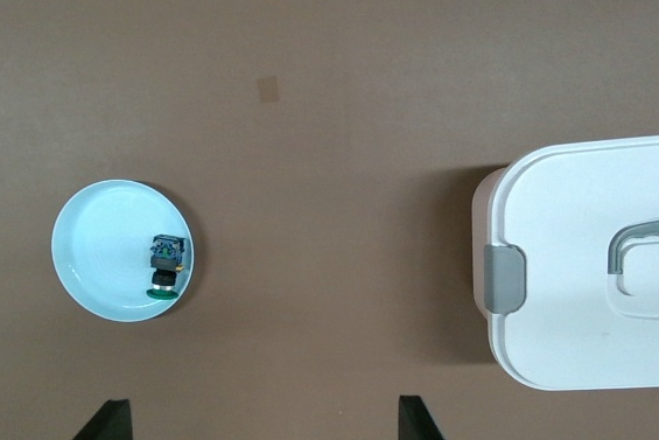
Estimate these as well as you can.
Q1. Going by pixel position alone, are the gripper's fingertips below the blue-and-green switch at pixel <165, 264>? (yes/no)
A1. Yes.

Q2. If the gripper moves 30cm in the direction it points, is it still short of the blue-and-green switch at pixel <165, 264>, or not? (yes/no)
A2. Yes.

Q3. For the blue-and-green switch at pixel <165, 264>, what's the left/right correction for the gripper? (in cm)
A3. Left 15cm.

